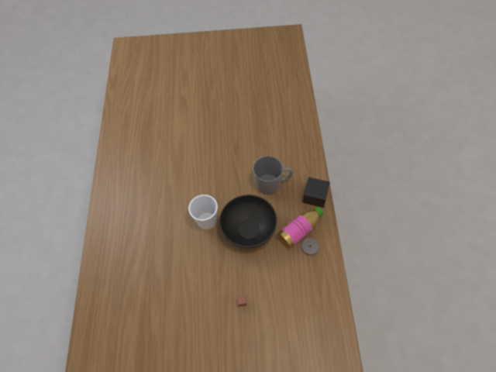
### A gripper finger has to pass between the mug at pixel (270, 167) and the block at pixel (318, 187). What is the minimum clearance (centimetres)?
4.6

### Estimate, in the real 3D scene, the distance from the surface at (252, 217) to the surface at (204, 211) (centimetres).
14.2

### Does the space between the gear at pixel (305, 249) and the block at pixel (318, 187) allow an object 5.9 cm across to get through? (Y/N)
Y.

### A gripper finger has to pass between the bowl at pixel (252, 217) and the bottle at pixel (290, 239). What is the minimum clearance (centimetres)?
1.0

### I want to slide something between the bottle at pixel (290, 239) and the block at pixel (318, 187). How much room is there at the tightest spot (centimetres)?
1.8

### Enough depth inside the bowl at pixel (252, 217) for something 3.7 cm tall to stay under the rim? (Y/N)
Y.

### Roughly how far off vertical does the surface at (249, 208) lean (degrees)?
51

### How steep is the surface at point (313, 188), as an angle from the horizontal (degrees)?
0

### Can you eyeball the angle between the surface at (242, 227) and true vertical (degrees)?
88

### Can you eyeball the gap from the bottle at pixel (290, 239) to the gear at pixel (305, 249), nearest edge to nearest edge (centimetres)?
0.8

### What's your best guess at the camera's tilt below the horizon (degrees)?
60

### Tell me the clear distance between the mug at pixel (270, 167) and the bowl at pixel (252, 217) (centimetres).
3.5

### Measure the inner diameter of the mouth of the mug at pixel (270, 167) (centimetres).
8.3

